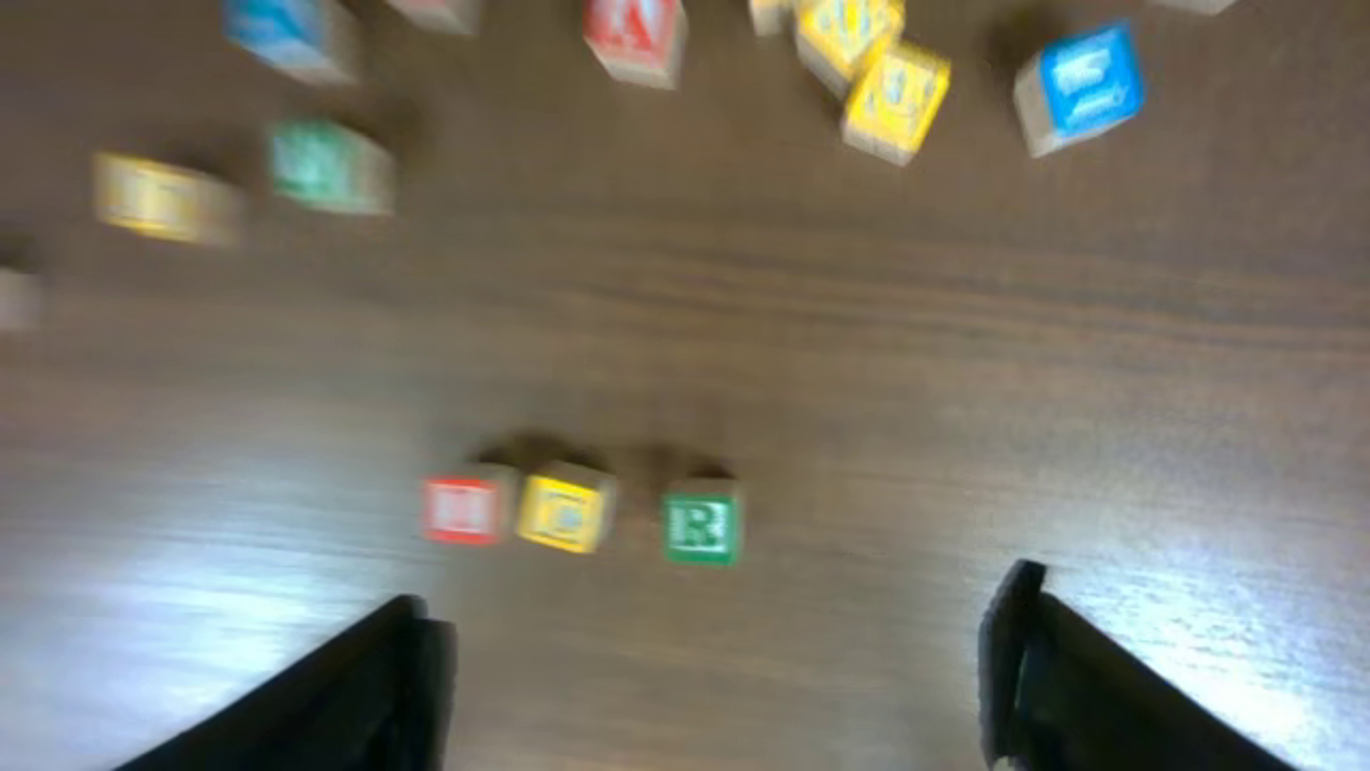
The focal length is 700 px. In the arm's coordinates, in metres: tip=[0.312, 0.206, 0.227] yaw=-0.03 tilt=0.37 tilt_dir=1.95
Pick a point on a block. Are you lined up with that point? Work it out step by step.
Block: pixel (1077, 88)
Going straight down, the gripper lands at: (758, 415)
Offset right in the picture ~ 0.120 m
Offset up in the picture ~ 0.132 m
Picture right, in the arm's axes = (cos(yaw), sin(yaw)) = (cos(-0.03), sin(-0.03)) = (1.000, -0.030)
Picture up, in the arm's axes = (-sin(yaw), cos(yaw)) = (0.030, 1.000)
Move = offset right * picture right + offset up * picture up = 0.120 * (1.000, -0.030) + 0.132 * (0.030, 1.000) = (0.124, 0.128) m
Goal = tip + move = (0.312, 0.206) + (0.124, 0.128) = (0.436, 0.334) m
Length of the move = sqrt(0.124**2 + 0.128**2) = 0.178 m
Lined up (within 0.02 m)? 0.178 >= 0.02, so no
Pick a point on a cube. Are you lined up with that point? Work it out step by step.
Cube: pixel (626, 43)
Going straight down, the gripper lands at: (758, 415)
Offset right in the picture ~ -0.054 m
Offset up in the picture ~ 0.156 m
Picture right, in the arm's axes = (cos(yaw), sin(yaw)) = (cos(-0.03), sin(-0.03)) = (1.000, -0.030)
Picture up, in the arm's axes = (-sin(yaw), cos(yaw)) = (0.030, 1.000)
Move = offset right * picture right + offset up * picture up = -0.054 * (1.000, -0.030) + 0.156 * (0.030, 1.000) = (-0.049, 0.158) m
Goal = tip + move = (0.312, 0.206) + (-0.049, 0.158) = (0.263, 0.364) m
Length of the move = sqrt((-0.049)**2 + 0.158**2) = 0.165 m
Lined up (within 0.02 m)? 0.165 >= 0.02, so no
